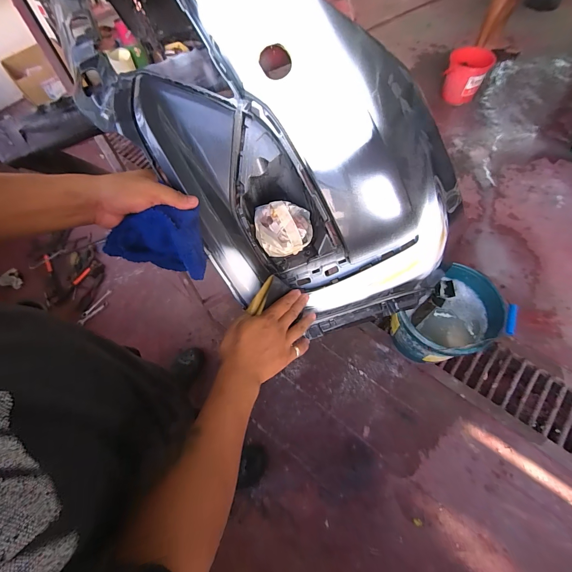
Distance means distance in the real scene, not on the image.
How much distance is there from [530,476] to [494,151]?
1.72m

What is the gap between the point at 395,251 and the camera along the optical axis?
0.55 metres

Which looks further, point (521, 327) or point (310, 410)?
point (521, 327)

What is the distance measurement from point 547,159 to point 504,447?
5.402 feet

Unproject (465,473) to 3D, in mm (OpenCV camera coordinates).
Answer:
(621, 651, 1056)

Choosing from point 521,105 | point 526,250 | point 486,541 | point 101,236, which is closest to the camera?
point 486,541

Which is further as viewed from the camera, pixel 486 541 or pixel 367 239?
pixel 486 541

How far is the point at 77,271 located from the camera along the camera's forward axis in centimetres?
158.6

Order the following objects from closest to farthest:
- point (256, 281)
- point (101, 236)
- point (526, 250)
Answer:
point (256, 281), point (526, 250), point (101, 236)

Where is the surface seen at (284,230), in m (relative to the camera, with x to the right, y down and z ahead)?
(-0.002, -0.085, 0.467)

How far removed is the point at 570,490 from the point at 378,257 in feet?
4.04

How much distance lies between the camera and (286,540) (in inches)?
39.42

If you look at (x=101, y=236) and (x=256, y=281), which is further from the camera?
(x=101, y=236)

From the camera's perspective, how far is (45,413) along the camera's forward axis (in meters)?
0.26

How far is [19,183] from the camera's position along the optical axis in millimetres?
347

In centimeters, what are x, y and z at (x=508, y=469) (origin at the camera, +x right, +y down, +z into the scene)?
(79.8, 65.9, 109.3)

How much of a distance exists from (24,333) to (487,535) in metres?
1.41

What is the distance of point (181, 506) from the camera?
11.92 inches

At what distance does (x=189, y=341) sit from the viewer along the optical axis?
4.438ft

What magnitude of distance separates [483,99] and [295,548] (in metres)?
2.67

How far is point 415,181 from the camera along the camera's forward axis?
2.208 feet

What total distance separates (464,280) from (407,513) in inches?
32.69

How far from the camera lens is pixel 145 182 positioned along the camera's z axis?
1.308 ft
